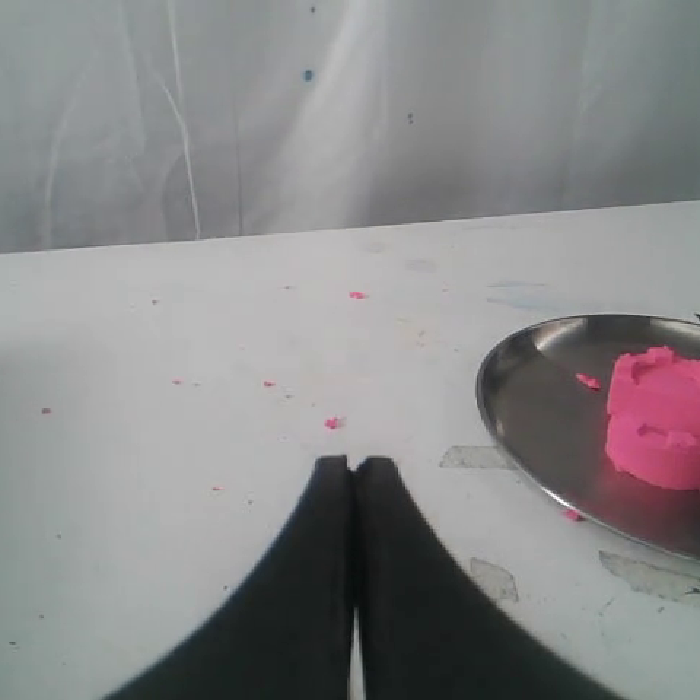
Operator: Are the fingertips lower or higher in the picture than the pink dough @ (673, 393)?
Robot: lower
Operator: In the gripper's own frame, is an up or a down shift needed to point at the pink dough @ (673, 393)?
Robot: down
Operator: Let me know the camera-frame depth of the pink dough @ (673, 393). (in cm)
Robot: 41.9
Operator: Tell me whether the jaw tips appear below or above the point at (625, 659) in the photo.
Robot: above
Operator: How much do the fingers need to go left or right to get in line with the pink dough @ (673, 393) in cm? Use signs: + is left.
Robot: -18.8
